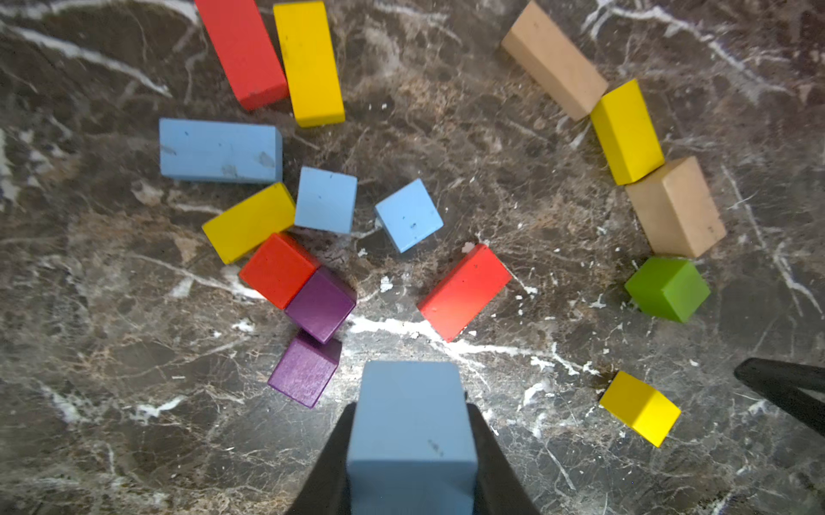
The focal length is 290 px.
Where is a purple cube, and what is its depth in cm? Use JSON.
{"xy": [307, 365], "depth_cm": 16.2}
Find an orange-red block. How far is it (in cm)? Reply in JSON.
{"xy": [479, 277], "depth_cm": 19.0}
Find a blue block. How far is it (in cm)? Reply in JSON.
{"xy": [207, 151], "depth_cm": 16.0}
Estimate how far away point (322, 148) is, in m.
0.184
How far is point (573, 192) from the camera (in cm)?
21.3
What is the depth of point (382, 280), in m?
0.195
